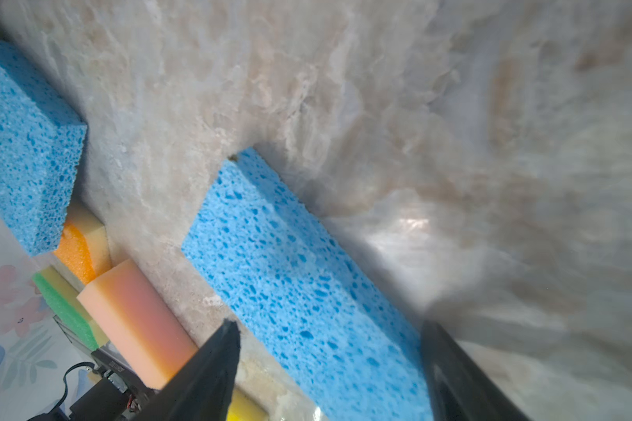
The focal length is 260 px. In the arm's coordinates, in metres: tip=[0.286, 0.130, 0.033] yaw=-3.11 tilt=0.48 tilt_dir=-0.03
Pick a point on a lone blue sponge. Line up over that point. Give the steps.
Lone blue sponge: pixel (299, 285)
Spot straight below the gripper: (332, 325)
Gap right in the image ≈ -0.014 m
Gap up in the image ≈ 0.012 m
Image right, in the arm's axes = (cos(yaw), sin(yaw)) = (cos(-3.11), sin(-3.11)) = (-1.000, -0.032)
Image up, in the arm's axes = (-sin(yaw), cos(yaw)) = (0.032, -1.000)
Move = gap right × image right + gap up × image up = -0.014 × (-1.000, -0.032) + 0.012 × (0.032, -1.000) = (0.014, -0.012) m
Target = tip + move = (0.286, 0.130) + (0.014, -0.012) = (0.300, 0.118) m
Length of the move = √(0.014² + (-0.012)²) = 0.018 m
Lined up before the move (within 0.02 m)? 0.018 < 0.02, so yes
